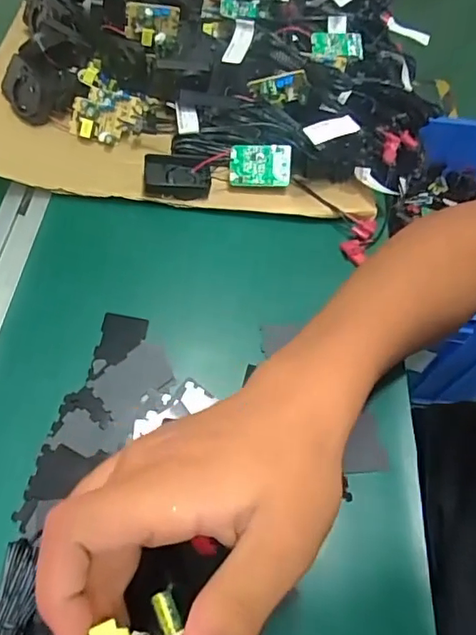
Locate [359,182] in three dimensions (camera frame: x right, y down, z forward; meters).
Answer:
(0.106, -0.122, 0.480)

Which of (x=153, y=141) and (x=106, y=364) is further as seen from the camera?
(x=153, y=141)

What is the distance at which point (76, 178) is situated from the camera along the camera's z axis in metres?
0.452

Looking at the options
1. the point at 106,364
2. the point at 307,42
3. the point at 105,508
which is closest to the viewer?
the point at 105,508

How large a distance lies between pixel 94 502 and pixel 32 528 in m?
0.138

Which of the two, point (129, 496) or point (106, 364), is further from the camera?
point (106, 364)

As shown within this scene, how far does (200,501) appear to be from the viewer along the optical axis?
0.680 feet

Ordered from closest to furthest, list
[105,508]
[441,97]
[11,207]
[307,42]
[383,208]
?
1. [105,508]
2. [11,207]
3. [383,208]
4. [307,42]
5. [441,97]

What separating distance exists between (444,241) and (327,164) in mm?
140

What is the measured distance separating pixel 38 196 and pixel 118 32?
0.198m

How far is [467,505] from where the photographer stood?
49.1 centimetres

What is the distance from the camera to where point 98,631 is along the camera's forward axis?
0.646 feet

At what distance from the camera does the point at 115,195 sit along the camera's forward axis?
1.494ft

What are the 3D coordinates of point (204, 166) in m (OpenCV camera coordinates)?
(-0.031, -0.138, 0.472)

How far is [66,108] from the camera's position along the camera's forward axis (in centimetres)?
48.3

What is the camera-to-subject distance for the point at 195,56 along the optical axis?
0.514 m

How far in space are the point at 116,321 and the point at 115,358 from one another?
0.032 meters

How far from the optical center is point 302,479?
23.1 cm

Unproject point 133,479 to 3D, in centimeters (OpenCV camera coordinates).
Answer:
(-4.3, 6.4, 21.5)

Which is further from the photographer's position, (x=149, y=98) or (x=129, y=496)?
(x=149, y=98)

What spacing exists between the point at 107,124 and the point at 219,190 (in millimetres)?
128

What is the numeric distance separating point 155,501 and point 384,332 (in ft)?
0.583

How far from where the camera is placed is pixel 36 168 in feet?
1.448
